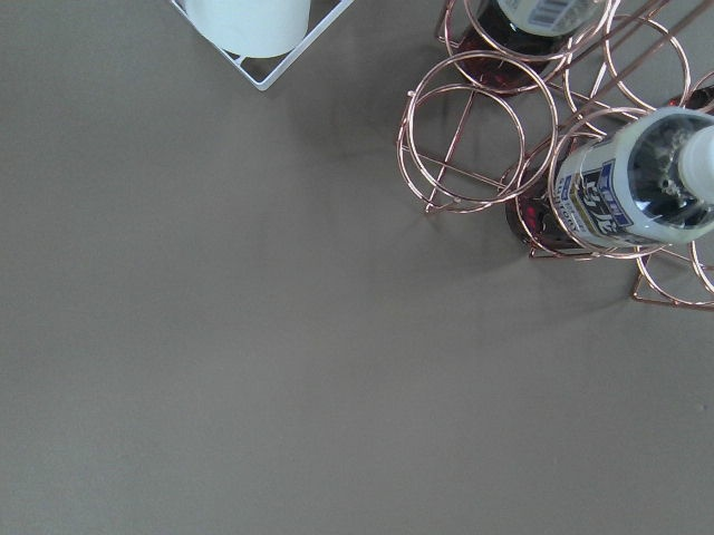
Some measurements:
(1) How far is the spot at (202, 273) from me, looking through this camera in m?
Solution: 0.406
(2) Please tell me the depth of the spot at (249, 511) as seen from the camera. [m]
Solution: 0.406
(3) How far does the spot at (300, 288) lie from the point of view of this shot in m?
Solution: 0.406
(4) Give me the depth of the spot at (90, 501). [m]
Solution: 0.405
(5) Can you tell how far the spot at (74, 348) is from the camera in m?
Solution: 0.405
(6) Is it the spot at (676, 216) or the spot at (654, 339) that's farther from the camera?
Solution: spot at (654, 339)
